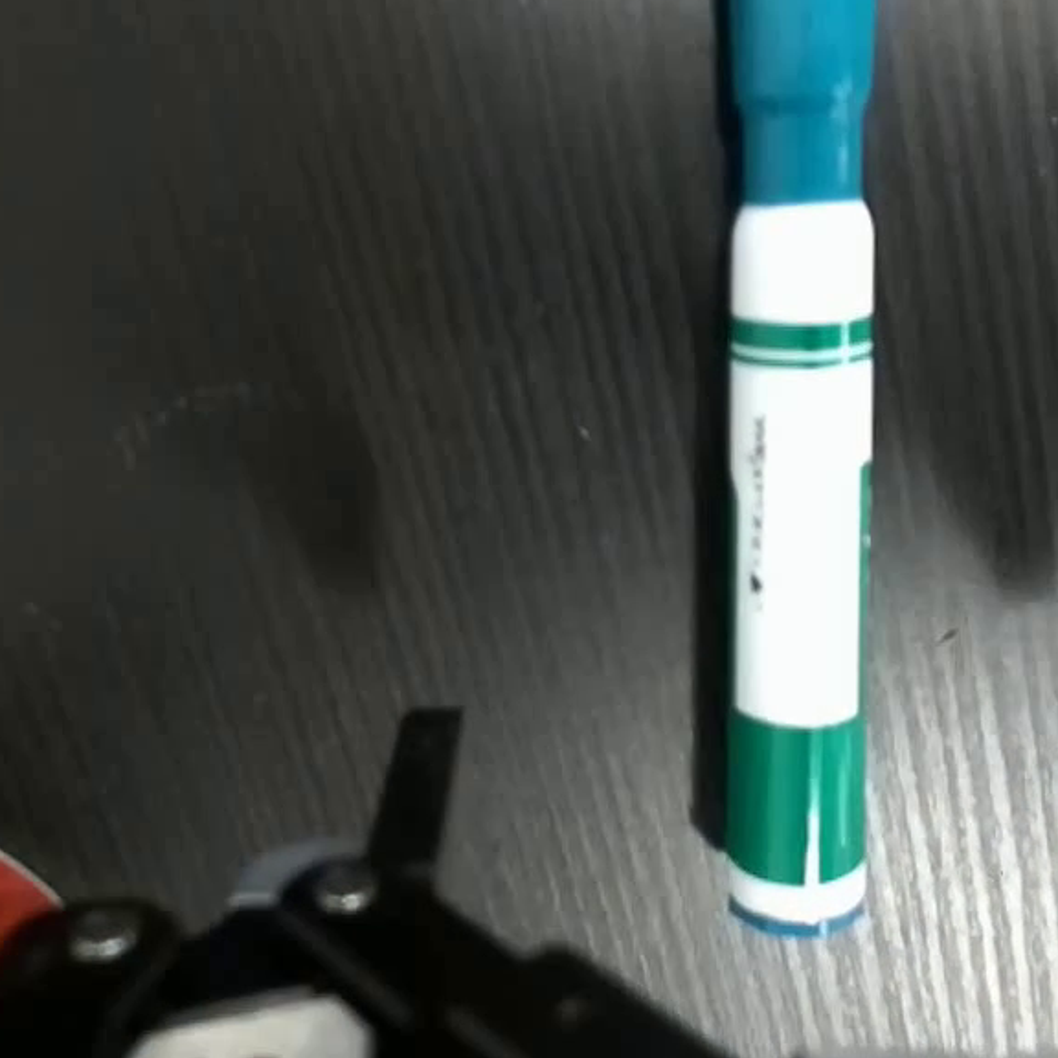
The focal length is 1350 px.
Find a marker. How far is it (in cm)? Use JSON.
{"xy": [820, 733], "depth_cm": 17.6}
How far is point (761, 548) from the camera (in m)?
0.17
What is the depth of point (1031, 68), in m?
0.17
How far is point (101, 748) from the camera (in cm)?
19.5
